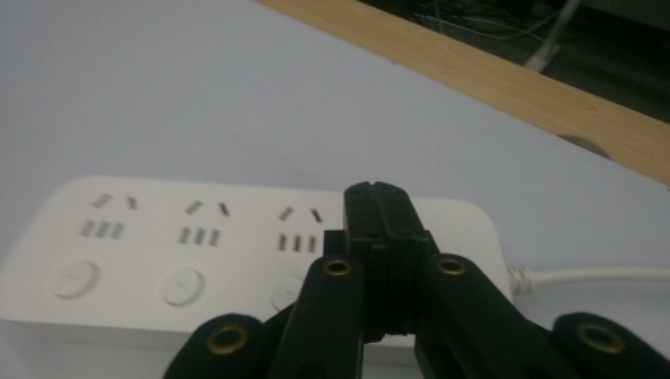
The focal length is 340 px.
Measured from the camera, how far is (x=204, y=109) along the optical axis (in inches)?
9.44

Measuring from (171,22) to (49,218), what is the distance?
0.225 m

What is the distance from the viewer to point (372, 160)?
0.217 metres

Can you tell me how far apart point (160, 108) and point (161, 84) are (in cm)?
2.7

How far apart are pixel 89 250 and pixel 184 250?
39 mm

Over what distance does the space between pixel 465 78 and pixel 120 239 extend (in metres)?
0.276

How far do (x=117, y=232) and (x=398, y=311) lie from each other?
0.128 m

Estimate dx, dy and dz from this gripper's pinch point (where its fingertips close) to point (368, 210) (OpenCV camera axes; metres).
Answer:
(0.000, -0.001, -0.027)

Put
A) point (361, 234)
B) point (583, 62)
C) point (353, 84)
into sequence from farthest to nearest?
1. point (583, 62)
2. point (353, 84)
3. point (361, 234)

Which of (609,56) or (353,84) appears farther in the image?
(609,56)

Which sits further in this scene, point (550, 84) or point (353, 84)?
point (550, 84)

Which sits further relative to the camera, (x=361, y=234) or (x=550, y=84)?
(x=550, y=84)

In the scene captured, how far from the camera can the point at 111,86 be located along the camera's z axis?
25.1 centimetres

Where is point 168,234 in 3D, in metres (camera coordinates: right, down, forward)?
(-0.071, 0.019, 0.147)

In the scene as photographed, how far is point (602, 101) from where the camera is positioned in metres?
0.282

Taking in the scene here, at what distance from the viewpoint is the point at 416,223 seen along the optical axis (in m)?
0.079

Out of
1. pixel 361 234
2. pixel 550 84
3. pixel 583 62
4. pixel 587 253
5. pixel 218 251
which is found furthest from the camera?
pixel 583 62

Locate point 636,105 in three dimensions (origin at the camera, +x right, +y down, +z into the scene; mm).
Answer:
(1127, -315, 1274)

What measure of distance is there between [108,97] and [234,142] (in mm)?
106

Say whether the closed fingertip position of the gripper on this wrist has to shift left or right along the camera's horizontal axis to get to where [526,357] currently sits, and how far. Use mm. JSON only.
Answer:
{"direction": "right", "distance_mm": 18}

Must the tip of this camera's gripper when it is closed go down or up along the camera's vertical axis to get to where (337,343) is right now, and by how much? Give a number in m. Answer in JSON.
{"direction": "down", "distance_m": 0.017}

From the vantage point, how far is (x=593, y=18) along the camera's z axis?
1377 mm

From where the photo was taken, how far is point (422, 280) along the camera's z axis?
0.070 m

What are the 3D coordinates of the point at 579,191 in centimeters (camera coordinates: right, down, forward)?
(14.9, 0.2, 20.7)

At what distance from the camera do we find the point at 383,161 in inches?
8.55

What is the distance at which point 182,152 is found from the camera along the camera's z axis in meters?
0.216

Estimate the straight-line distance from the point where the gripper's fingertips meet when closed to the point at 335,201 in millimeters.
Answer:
48
